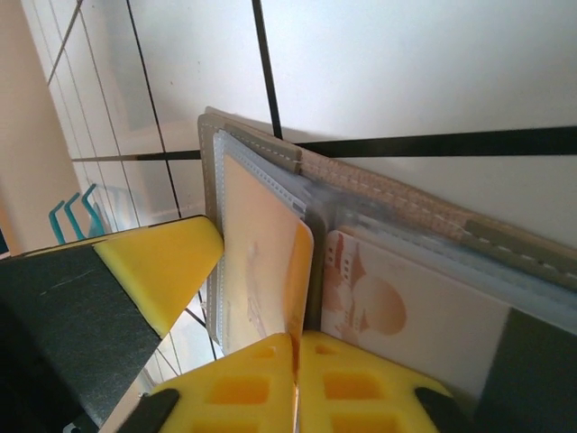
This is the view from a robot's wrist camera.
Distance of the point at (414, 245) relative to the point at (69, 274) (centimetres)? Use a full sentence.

The direct distance between the point at (69, 274) and the point at (414, 245) works out to 9.5 centimetres.

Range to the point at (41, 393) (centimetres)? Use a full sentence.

The point at (41, 393) lies at roughly 10.6 centimetres from the camera.

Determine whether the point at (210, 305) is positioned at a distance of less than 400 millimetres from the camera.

Yes

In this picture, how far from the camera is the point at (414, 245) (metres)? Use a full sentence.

Relative to the camera, the point at (414, 245) sits at a depth of 0.067 metres.

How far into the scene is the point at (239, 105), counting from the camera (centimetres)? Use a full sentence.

From the viewpoint of this photo, the point at (239, 105) is 11.1 centimetres away.

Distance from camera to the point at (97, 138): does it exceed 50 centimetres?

No

